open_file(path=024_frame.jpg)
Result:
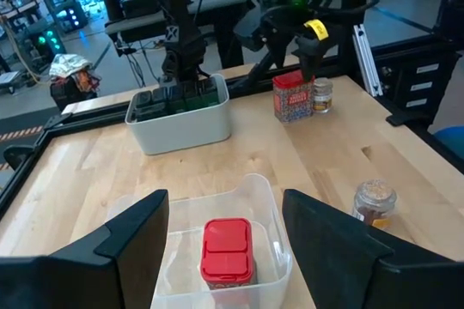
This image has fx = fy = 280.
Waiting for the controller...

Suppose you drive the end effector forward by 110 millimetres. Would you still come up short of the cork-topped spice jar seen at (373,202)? Yep.
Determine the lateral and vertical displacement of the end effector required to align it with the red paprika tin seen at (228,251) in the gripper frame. 17 millimetres to the right / 116 millimetres down.
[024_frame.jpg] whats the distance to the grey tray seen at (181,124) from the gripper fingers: Roughly 402 millimetres.
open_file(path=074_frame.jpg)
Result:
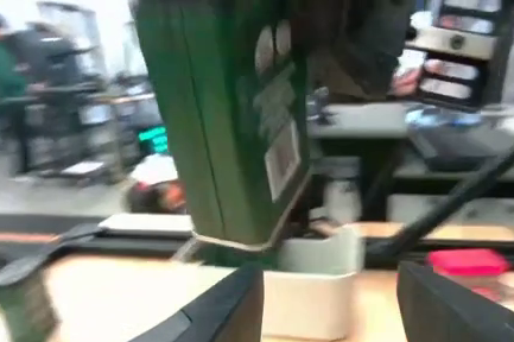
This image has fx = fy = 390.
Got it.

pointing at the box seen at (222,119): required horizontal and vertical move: 30 millimetres to the left / 44 millimetres up.
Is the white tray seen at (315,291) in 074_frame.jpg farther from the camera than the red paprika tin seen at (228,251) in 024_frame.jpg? Yep.
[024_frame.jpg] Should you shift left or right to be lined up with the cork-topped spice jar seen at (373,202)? Right.
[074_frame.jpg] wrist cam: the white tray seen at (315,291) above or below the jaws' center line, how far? 139 millimetres down.
